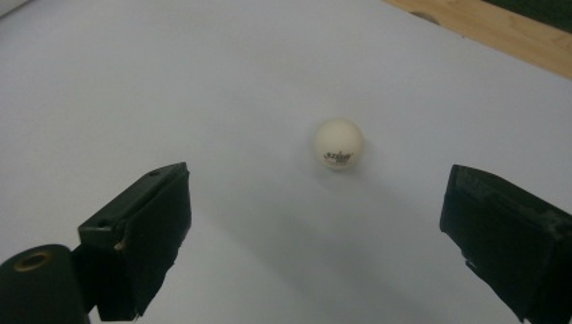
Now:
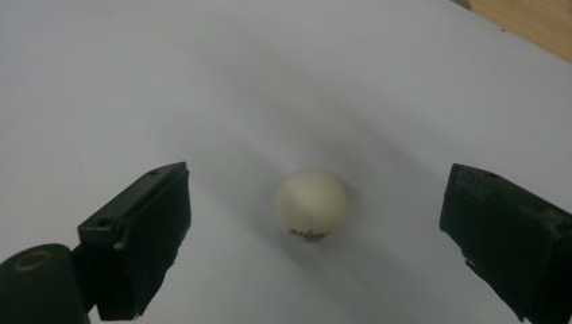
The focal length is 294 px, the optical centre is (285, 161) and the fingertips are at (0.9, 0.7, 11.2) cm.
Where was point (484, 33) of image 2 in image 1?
[450, 38]
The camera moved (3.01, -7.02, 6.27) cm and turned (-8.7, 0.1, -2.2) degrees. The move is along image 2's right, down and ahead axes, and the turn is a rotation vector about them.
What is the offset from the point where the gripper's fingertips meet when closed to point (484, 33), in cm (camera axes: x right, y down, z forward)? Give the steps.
Match in image 1: (450, 38)
Lens distortion: small
Corrected for the turn = (450, 38) rotated by (8.7, -0.1, 2.2) degrees = (468, -11)
Shift in y = -11 - 33 = -44 px
Pixels from centre = -11 - 161 = -172 px
Depth = (focal length * move down - pixels from centre * move ahead) / shift = (294 * (-7.02) - (-172) * 6.27) / (-44) = (-2063.88 - (-1078.44)) / (-44) = -985.44 / (-44) = 22.4 cm
Right of the camera ~ 15.4 cm
Down from the camera ~ -9.9 cm
From the fingertips = (right, down, depth) - fingertips = (15.4, -9.9, 22.4) - (0.9, 0.7, 11.2) = (14.5, -10.6, 11.2) cm
Is that point where the fingertips would close? no
